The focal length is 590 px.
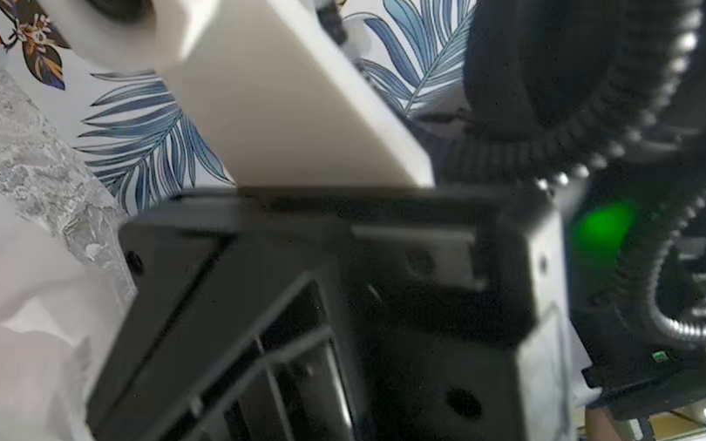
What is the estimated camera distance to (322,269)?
4.70 inches

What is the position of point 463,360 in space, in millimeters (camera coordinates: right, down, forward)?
(20, 27, 129)

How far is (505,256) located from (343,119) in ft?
0.13

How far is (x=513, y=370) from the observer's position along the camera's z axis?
124 mm

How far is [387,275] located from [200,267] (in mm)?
40

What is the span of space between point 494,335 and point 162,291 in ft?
0.22

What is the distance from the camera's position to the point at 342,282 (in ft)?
0.42

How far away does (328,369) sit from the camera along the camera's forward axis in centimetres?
12.7

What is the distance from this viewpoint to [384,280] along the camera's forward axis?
13.4 centimetres

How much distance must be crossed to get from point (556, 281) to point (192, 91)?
8.1 cm

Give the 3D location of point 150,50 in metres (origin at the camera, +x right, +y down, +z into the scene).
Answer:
(-0.034, -0.027, 0.096)

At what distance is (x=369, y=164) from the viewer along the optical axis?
13.4 cm

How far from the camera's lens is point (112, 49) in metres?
0.10

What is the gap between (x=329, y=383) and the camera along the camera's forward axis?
0.422ft

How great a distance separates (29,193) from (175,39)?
0.45 metres

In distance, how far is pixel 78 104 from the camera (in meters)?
0.60

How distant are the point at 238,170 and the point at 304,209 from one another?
0.064 ft

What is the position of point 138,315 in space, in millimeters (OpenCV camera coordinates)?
(-48, 20, 124)
